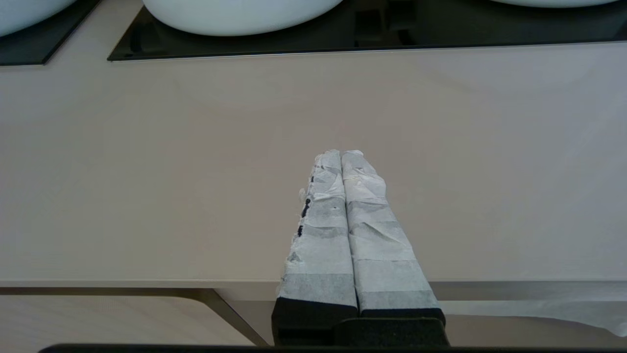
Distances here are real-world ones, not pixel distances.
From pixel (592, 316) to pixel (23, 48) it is 67 centimeters.
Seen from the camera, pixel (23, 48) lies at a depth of 42 centimeters.
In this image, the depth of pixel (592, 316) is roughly 22 centimeters.
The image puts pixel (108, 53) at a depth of 41 centimeters.
